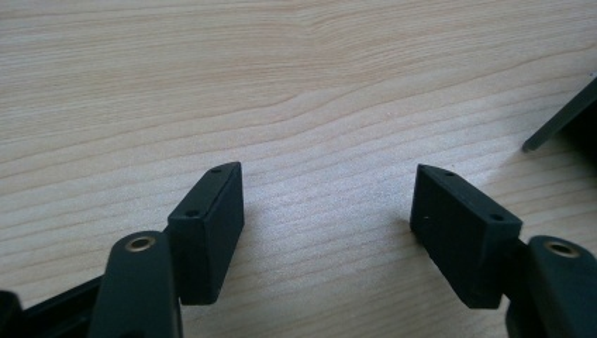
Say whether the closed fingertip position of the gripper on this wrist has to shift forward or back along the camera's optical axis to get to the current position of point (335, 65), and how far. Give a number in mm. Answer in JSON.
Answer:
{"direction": "forward", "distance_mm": 36}

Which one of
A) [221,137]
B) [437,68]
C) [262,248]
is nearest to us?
[262,248]

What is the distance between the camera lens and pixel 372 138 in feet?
0.420

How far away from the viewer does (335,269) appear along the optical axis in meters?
0.102

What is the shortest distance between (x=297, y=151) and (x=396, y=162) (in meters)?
0.040

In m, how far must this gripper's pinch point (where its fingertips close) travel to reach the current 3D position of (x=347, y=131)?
0.030

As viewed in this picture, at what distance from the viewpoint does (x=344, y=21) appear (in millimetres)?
166

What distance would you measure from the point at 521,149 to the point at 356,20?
104mm

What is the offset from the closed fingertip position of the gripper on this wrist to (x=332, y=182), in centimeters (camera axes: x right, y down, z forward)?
(0.4, -0.2, 0.4)

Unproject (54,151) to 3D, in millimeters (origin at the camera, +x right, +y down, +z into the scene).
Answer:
(-100, -7, 123)

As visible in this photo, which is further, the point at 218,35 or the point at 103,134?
the point at 218,35

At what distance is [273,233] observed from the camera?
108mm

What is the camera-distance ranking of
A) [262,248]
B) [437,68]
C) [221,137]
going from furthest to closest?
[437,68]
[221,137]
[262,248]

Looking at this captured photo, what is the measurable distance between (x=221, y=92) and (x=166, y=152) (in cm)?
3.8

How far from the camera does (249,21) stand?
0.542ft

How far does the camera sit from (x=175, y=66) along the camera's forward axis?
0.148 metres

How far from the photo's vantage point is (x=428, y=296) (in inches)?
3.85

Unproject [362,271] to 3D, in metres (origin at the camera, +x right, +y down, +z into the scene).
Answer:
(0.021, 0.034, 0.101)

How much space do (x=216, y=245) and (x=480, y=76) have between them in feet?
0.475

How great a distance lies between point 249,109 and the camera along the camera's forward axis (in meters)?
0.135

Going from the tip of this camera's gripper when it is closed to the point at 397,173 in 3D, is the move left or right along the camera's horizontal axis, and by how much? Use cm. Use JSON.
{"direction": "right", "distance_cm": 2.9}

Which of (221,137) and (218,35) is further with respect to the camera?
(218,35)

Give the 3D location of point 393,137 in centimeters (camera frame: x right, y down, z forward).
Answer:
(4.0, -1.3, 12.8)

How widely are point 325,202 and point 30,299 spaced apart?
0.332ft

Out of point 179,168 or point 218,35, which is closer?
point 179,168

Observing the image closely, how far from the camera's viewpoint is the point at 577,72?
0.148m

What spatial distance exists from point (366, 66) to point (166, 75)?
0.096 meters
